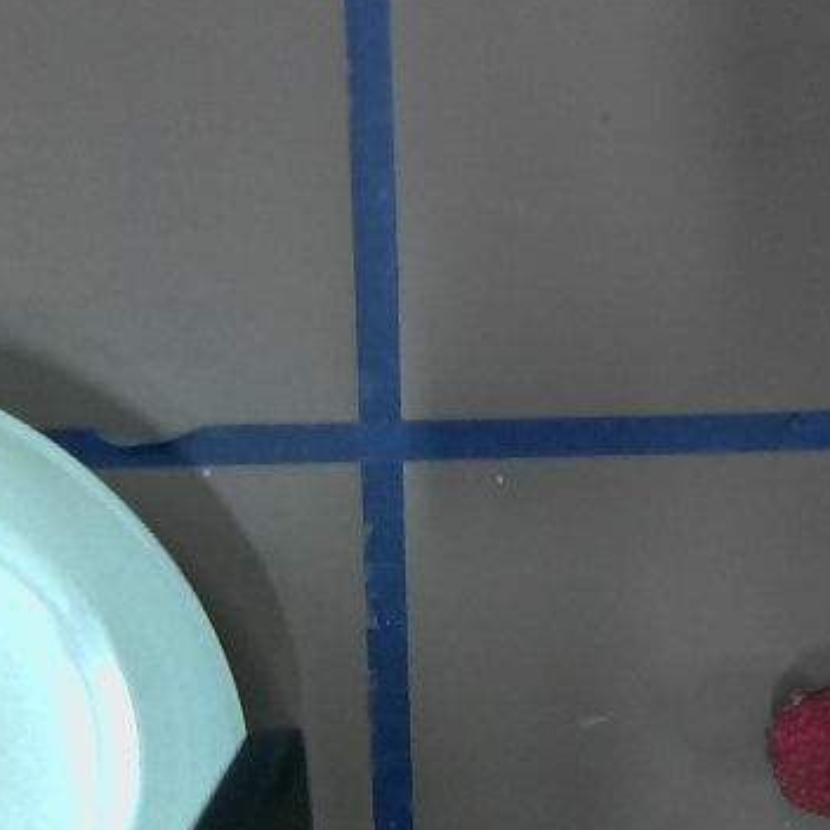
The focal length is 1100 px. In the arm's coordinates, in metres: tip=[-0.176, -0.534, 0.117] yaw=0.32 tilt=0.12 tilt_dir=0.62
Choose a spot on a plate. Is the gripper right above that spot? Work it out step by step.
Plate: pixel (10, 720)
Spot straight below the gripper: (561, 580)
Gap right in the image ≈ -0.128 m
Gap up in the image ≈ -0.027 m
Image right, in the arm's axes = (cos(yaw), sin(yaw)) = (cos(0.32), sin(0.32)) = (0.949, 0.315)
Image up, in the arm's axes = (-sin(yaw), cos(yaw)) = (-0.315, 0.949)
Move = gap right × image right + gap up × image up = -0.128 × (0.949, 0.315) + (-0.027) × (-0.315, 0.949) = (-0.113, -0.066) m
Target = tip + move = (-0.176, -0.534) + (-0.113, -0.066) = (-0.289, -0.600) m
Length of the move = √((-0.113)² + (-0.066)²) = 0.131 m
Lined up (within 0.02 m)? 0.131 ≥ 0.02, so no
